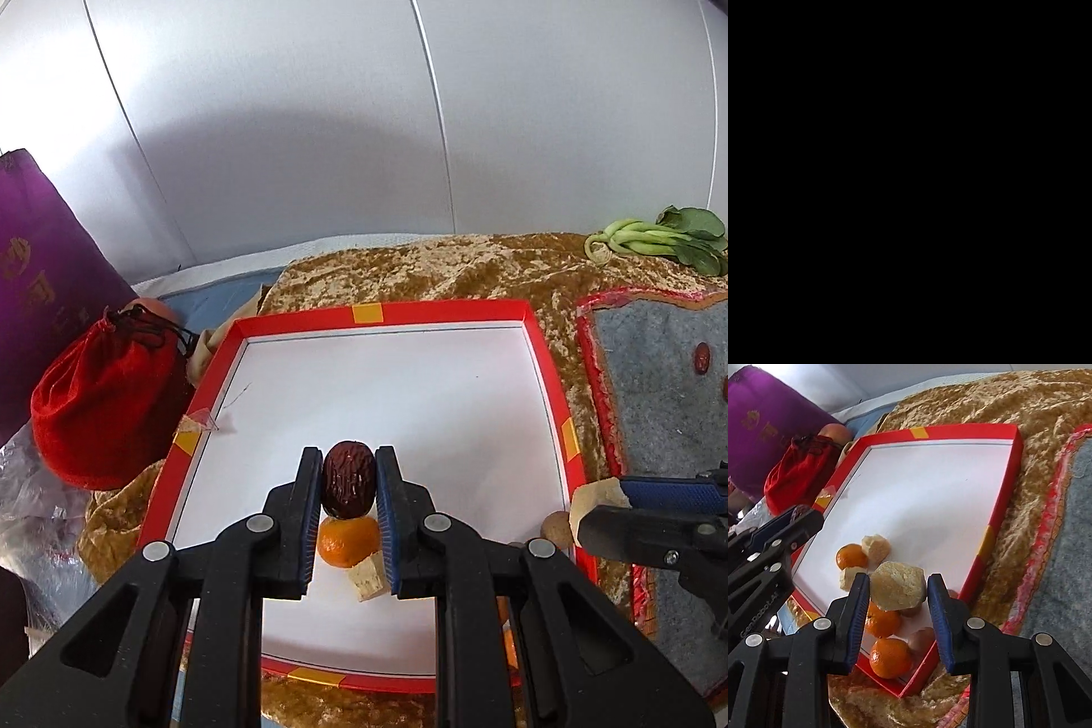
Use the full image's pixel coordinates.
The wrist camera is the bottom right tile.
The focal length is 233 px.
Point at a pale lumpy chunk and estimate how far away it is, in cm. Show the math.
Pixel: (897, 585)
Endpoints: (897, 562), (897, 611)
Size in pixels = 611 - 562 = 49 px
Actual size ≈ 2.7 cm
Depth = focal length * actual size / size in pixels = 233 * 2.7 / 49 = 12.8 cm
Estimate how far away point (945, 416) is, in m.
0.30
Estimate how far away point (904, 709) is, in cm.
13.0
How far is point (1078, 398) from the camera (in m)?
0.18
